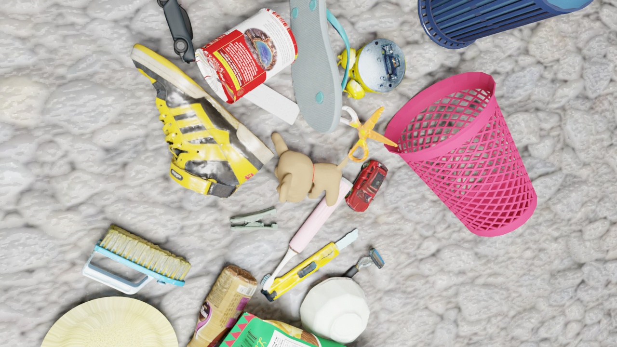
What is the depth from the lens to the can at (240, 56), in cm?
62.3
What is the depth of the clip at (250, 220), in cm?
69.4
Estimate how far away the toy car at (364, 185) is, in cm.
73.7
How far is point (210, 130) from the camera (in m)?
0.576
